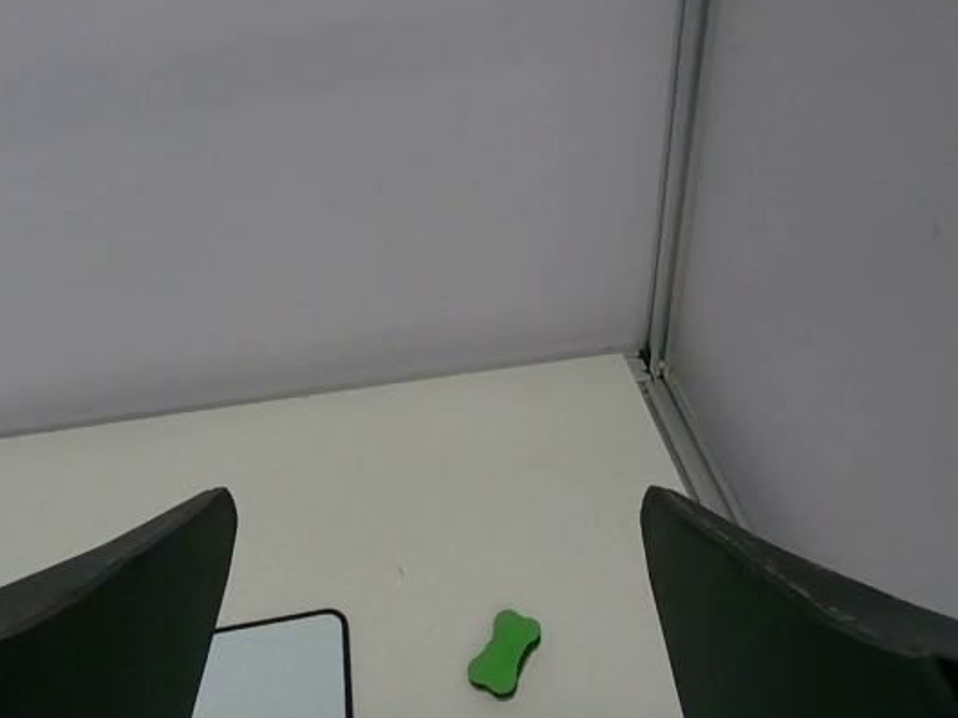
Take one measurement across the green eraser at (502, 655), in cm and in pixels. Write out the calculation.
True size: about 6.8 cm
Opposite edges: (486, 687), (522, 616)
Size in pixels = sqrt((522 - 486)^2 + (687 - 616)^2) = 80 px
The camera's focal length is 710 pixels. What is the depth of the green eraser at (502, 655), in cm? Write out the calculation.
Depth = focal length * true size / size in pixels = 710 * 6.8 / 80 = 60.4 cm
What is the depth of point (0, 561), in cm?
73.8
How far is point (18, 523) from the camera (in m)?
0.779
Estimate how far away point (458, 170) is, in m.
0.745
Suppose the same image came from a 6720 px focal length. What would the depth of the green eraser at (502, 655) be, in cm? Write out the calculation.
Depth = focal length * true size / size in pixels = 6720 * 6.8 / 80 = 571.2 cm
